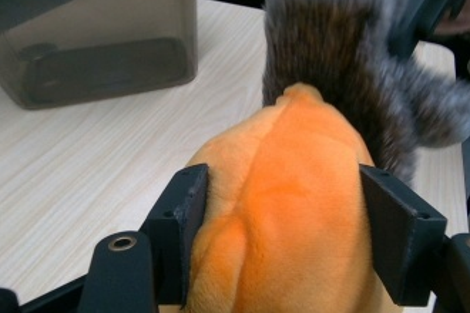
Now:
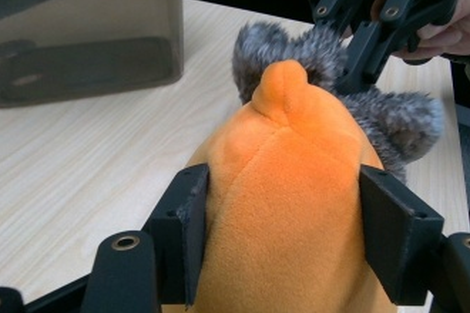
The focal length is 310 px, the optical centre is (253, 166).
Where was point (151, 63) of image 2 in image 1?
[168, 64]
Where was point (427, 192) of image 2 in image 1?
[428, 184]
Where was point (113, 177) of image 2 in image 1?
[137, 172]
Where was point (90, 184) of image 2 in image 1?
[117, 179]
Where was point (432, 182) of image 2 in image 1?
[433, 175]
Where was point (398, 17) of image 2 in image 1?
moved
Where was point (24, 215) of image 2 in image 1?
[61, 208]
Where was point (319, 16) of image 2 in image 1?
moved
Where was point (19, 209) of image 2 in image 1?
[56, 203]
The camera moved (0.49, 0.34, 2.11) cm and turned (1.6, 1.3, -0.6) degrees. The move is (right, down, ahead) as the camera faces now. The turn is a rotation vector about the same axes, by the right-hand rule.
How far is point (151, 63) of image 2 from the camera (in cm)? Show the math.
Match in image 1: (168, 64)
Lens distortion: small
With the camera's turn undone = (168, 64) rotated by (-1.6, -1.3, 0.6) degrees = (162, 72)
Disparity in x = 162 - 151 = 11 px
Pixels from centre = 162 - 253 = -91 px
Depth = (focal length · move right - pixels from centre · move ahead) / disparity = (310 · 0.49 - (-91) · 2.11) / 11 = (151.9 - (-192.01)) / 11 = 343.91 / 11 = 31.3 cm
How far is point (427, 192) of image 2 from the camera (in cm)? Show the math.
Match in image 1: (428, 184)
Lens distortion: small
With the camera's turn undone = (428, 184) rotated by (-1.6, -1.3, 0.6) degrees = (419, 194)
Disparity in x = 419 - 427 = -8 px, too small to triangulate
Depth ≈ 25.5 cm
